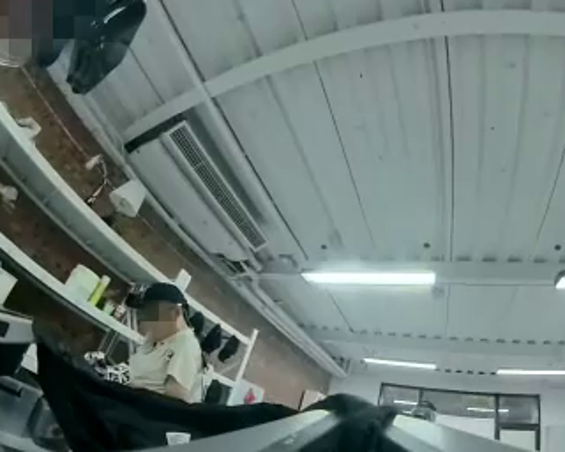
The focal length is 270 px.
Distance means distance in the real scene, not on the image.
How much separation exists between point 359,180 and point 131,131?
74.61 inches

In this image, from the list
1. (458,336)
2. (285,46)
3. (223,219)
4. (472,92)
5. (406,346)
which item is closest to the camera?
(472,92)

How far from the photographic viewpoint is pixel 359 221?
2296mm

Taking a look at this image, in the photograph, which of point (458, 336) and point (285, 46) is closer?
point (285, 46)

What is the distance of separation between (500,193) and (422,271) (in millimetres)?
846

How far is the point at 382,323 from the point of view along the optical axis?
3644 mm

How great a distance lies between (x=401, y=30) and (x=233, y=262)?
2.704m

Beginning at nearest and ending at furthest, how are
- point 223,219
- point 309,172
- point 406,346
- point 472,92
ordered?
1. point 472,92
2. point 309,172
3. point 223,219
4. point 406,346

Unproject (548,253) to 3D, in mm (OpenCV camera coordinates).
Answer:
(2256, 137, 1585)

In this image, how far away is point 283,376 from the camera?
13.359 feet

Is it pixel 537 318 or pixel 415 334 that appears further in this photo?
pixel 415 334

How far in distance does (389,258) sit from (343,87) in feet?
5.427

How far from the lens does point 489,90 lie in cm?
115.7

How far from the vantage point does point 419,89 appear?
135.4cm

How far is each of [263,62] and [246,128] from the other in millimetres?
642

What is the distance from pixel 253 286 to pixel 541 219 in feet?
9.660

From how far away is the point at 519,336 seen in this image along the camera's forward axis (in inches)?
101.11

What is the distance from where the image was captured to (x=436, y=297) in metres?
2.649

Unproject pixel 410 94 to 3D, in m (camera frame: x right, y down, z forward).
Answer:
(0.692, -0.796, 1.400)

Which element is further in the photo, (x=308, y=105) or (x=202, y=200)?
(x=202, y=200)

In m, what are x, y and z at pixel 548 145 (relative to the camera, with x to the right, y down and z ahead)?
(1.555, -0.593, 1.133)

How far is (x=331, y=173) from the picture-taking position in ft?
6.727

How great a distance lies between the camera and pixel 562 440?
2029mm
